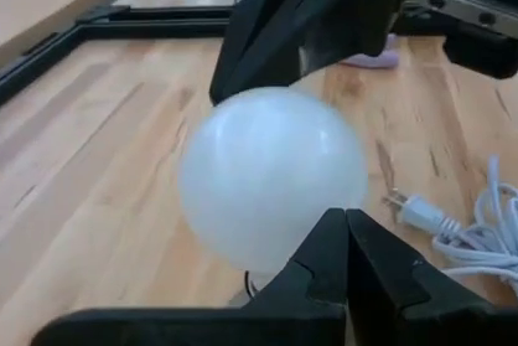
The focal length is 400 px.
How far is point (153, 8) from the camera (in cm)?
60.6
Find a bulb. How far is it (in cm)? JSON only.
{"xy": [272, 166], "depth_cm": 11.7}
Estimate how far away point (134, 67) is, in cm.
49.6
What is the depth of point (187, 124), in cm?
39.3
